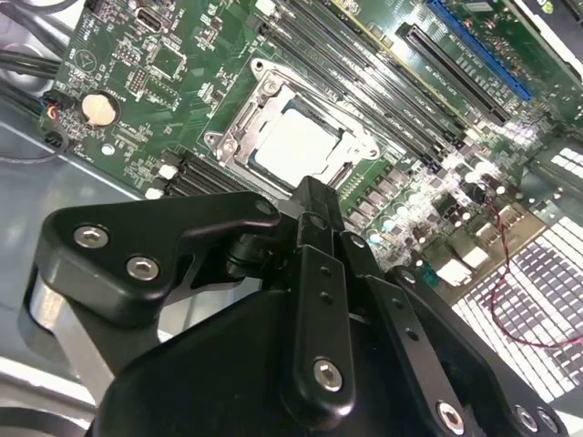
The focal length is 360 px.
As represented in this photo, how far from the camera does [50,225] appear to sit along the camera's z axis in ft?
0.229

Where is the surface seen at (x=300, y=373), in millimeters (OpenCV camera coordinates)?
(2, 27, 62)

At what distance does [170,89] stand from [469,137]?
0.637ft

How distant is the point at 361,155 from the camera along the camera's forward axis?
0.244m

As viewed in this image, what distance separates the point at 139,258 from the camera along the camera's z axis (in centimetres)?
7.4

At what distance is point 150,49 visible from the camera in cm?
21.2

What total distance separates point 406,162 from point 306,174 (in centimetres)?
7.2

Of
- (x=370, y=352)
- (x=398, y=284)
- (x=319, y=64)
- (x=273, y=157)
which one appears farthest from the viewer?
(x=273, y=157)

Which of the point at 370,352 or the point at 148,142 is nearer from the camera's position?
the point at 370,352

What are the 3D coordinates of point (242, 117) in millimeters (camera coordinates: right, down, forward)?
(-30, -62, 228)

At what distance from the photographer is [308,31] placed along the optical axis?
0.208 meters

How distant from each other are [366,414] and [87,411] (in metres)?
0.123

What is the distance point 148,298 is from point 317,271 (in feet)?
0.138

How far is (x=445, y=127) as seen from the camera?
23.9 centimetres

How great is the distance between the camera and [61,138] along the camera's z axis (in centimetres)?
23.3

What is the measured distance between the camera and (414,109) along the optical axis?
0.765 ft

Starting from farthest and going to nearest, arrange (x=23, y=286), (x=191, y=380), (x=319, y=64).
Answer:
(x=319, y=64), (x=23, y=286), (x=191, y=380)

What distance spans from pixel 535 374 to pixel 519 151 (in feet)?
0.480

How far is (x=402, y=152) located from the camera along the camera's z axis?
0.818 feet

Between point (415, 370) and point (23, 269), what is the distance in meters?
0.170

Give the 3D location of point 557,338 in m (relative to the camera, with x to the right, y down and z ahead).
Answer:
(0.151, 0.069, 0.202)

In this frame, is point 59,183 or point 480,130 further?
point 480,130

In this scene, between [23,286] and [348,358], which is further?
[23,286]
